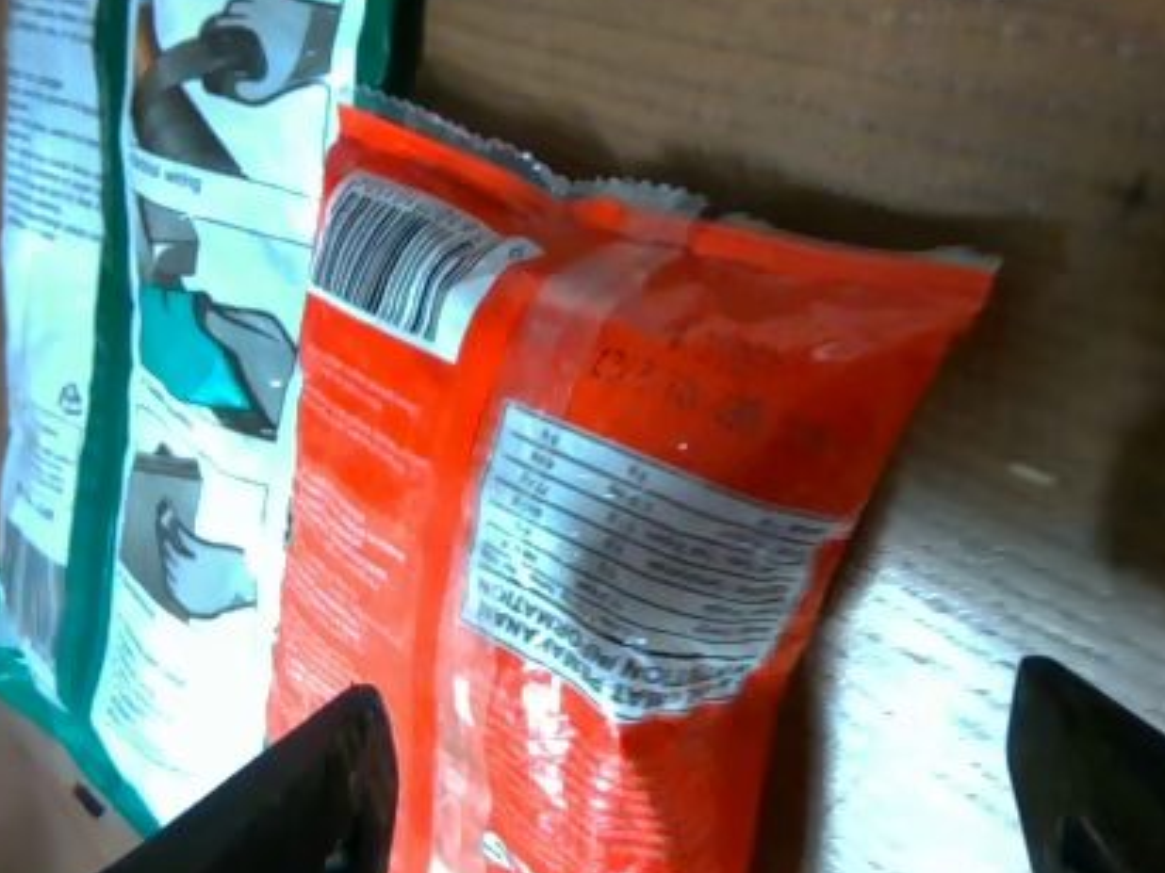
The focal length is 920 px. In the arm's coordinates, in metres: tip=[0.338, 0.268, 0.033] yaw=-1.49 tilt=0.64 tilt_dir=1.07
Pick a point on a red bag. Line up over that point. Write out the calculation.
Red bag: at (606, 563)
Going straight down, the gripper lands at: (792, 671)
Offset right in the image ≈ -0.017 m
Offset up in the image ≈ 0.015 m
Image right, in the arm's axes = (cos(yaw), sin(yaw)) = (cos(-1.49), sin(-1.49)) = (0.081, -0.997)
Image up, in the arm's axes = (-sin(yaw), cos(yaw)) = (0.997, 0.081)
Move = offset right × image right + offset up × image up = -0.017 × (0.081, -0.997) + 0.015 × (0.997, 0.081) = (0.014, 0.018) m
New position = tip + move = (0.338, 0.268) + (0.014, 0.018) = (0.352, 0.286) m
Length of the move = √(0.014² + 0.018²) = 0.023 m
Already lined up (within 0.02 m)? 0.023 ≥ 0.02, so no
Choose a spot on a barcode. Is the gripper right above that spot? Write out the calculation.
Barcode: at (391, 258)
Going straight down, the gripper lands at: (792, 671)
Offset right in the image ≈ -0.058 m
Offset up in the image ≈ 0.054 m
Image right, in the arm's axes = (cos(yaw), sin(yaw)) = (cos(-1.49), sin(-1.49)) = (0.081, -0.997)
Image up, in the arm's axes = (-sin(yaw), cos(yaw)) = (0.997, 0.081)
Move = offset right × image right + offset up × image up = -0.058 × (0.081, -0.997) + 0.054 × (0.997, 0.081) = (0.049, 0.062) m
New position = tip + move = (0.338, 0.268) + (0.049, 0.062) = (0.387, 0.330) m
Length of the move = √(0.049² + 0.062²) = 0.079 m
Lined up (within 0.02 m)? 0.079 ≥ 0.02, so no
